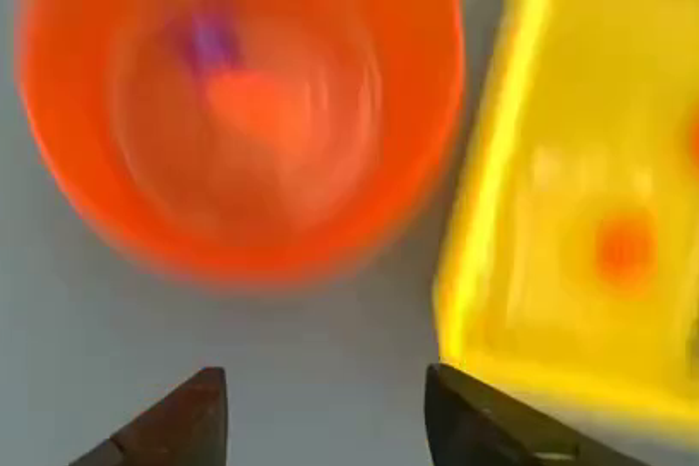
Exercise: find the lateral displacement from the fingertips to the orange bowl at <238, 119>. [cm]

2.1 cm left

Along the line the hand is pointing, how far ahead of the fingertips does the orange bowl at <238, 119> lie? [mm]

Roughly 103 mm

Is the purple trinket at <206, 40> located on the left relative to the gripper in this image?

Yes

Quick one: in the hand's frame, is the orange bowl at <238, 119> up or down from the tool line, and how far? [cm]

5.0 cm up

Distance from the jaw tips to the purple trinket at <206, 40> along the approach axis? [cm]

Roughly 10.8 cm

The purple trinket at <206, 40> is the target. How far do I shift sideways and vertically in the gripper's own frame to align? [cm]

3.2 cm left and 7.5 cm up

